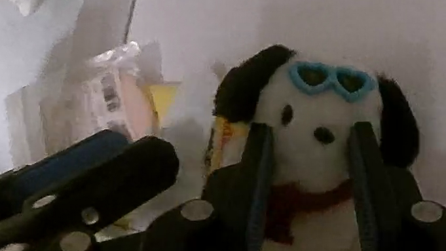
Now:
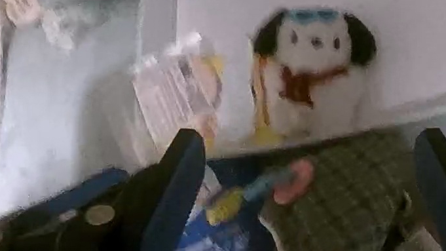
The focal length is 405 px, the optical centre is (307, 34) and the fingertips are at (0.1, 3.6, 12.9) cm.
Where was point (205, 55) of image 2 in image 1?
[143, 78]
